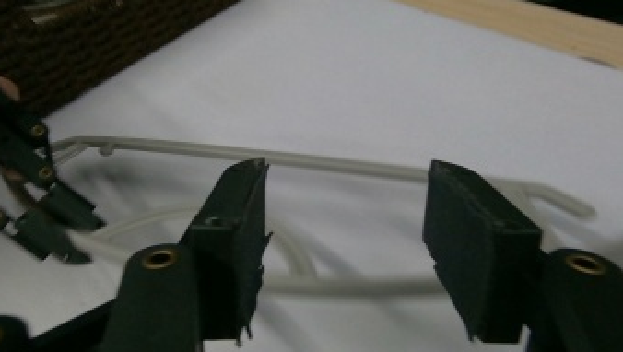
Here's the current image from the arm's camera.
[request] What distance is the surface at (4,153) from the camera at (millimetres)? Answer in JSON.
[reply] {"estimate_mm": 198}
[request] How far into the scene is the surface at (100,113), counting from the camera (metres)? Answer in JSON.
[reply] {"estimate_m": 0.351}
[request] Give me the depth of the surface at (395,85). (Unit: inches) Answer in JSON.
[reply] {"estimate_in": 12.8}
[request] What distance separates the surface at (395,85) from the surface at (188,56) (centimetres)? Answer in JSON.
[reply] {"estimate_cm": 20.6}
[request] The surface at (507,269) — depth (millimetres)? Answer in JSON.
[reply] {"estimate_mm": 72}
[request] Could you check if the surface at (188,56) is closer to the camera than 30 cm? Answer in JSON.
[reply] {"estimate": false}
